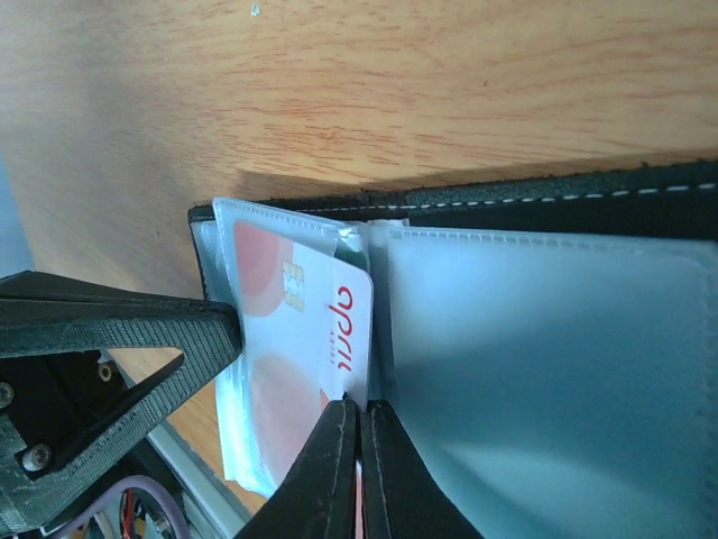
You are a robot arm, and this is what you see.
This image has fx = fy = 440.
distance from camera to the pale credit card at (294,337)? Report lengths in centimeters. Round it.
11 cm.
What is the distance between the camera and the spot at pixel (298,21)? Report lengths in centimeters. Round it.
9 cm.
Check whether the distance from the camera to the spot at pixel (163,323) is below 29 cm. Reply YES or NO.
YES.
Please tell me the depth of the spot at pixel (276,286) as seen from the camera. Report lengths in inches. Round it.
4 in.
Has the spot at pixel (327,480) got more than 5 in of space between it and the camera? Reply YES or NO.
NO.
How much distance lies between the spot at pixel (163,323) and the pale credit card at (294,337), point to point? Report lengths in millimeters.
42 mm.
